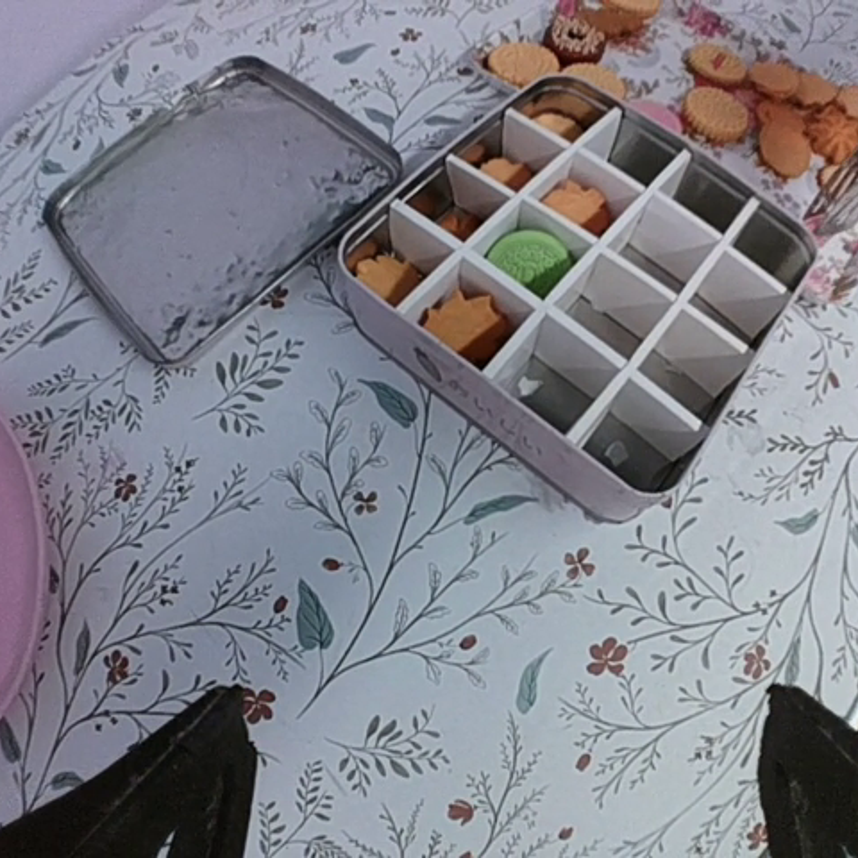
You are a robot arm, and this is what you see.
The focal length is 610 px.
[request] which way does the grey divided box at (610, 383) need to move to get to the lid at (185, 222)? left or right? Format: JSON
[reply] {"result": "left"}
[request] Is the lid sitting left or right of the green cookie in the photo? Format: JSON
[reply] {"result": "left"}
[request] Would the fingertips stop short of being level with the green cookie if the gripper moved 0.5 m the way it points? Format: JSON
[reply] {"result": false}
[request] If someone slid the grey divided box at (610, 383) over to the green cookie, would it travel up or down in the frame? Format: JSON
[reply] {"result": "up"}
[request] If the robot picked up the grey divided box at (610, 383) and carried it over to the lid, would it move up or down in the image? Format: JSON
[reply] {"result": "up"}
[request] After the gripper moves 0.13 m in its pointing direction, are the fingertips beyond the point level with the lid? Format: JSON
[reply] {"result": false}
